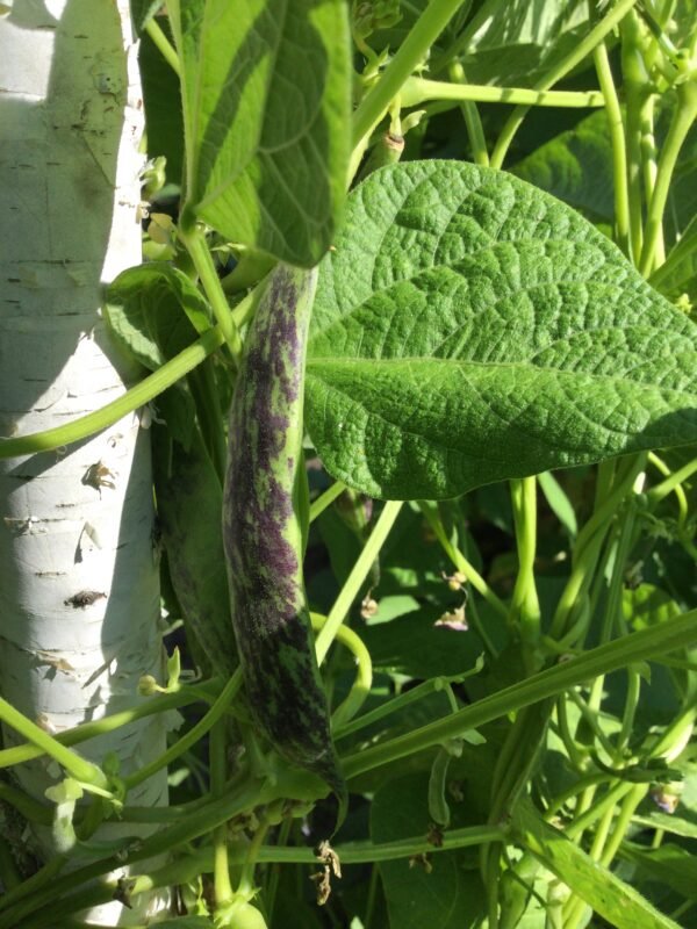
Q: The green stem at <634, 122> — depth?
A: 54.6 centimeters
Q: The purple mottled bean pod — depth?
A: 41.9 centimeters
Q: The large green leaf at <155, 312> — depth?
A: 43.9 centimeters
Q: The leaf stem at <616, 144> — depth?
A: 52.9 centimeters
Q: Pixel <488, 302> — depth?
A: 44.0 centimeters
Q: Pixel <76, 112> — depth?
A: 41.3 centimeters
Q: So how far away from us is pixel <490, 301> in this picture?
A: 44.0 centimeters
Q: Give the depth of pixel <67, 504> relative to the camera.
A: 44.2 centimeters
